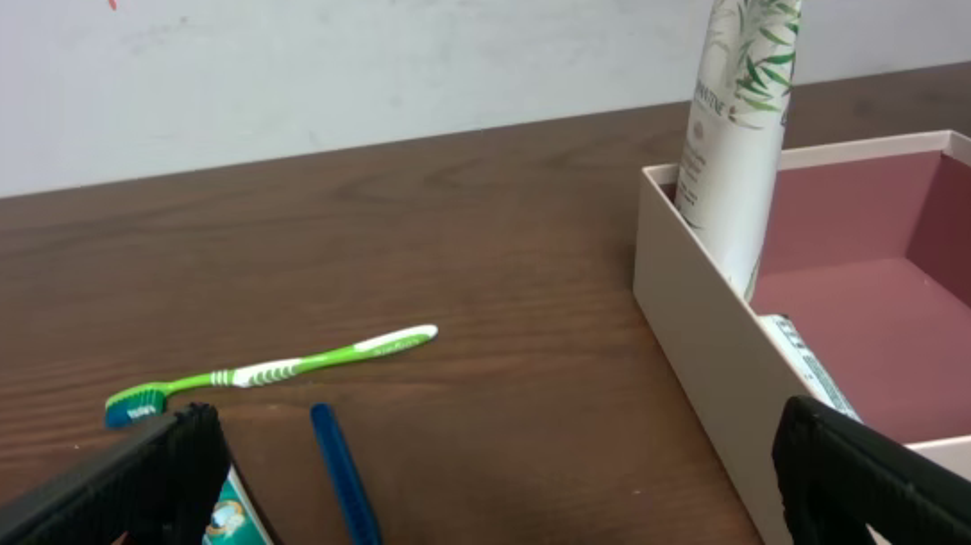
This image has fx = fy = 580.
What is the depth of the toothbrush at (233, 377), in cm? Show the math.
Actual size: about 18.0 cm
Edges: (106, 412), (427, 325)
Apparent size = sqrt((427 - 106)^2 + (412 - 325)^2) = 333 px
Depth = focal length * actual size / apparent size = 580 * 18.0 / 333 = 31.4 cm
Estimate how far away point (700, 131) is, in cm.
28.0
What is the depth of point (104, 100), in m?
0.542
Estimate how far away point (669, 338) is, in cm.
31.8
